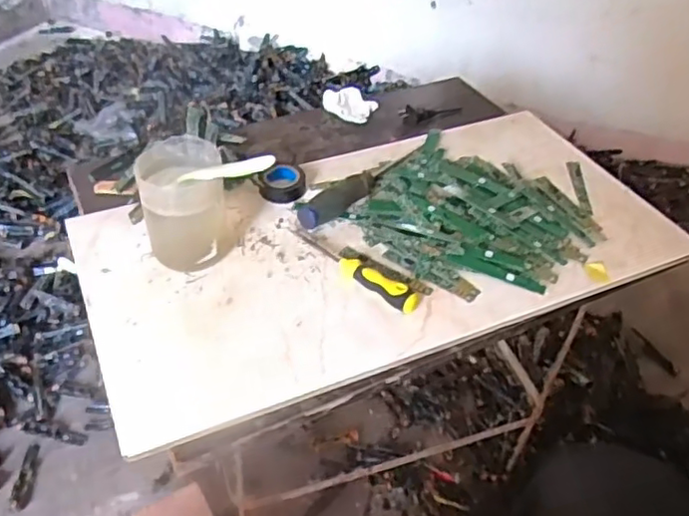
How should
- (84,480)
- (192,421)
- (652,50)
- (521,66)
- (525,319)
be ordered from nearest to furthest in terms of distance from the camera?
(192,421) → (525,319) → (84,480) → (652,50) → (521,66)

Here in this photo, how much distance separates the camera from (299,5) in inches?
59.57

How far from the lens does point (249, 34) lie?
62.80 inches

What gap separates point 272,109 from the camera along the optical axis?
144.8 cm

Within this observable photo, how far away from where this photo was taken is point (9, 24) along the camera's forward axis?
1.68 meters

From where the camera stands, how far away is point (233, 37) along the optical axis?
63.40 inches

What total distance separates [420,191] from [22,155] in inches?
39.91

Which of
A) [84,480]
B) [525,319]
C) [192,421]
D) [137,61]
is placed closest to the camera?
[192,421]

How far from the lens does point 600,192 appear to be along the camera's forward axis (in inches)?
27.64

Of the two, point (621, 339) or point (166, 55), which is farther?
point (166, 55)

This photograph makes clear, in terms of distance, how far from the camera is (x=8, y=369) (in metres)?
0.97

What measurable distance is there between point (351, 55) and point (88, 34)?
761 millimetres

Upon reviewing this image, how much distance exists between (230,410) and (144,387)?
0.07 meters

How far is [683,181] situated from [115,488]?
1164 mm

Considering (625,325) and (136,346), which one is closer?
(136,346)

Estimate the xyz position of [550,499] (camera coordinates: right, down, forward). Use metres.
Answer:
(0.139, 0.164, 0.436)

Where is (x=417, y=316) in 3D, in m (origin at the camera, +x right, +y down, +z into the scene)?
(0.065, 0.052, 0.570)

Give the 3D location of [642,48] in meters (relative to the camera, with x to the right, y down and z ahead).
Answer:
(0.574, -0.405, 1.250)

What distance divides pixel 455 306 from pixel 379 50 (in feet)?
3.45

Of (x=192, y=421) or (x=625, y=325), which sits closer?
(x=192, y=421)

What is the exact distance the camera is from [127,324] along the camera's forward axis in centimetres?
53.9

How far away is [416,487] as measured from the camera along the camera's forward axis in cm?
90.9

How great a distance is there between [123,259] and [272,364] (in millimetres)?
187
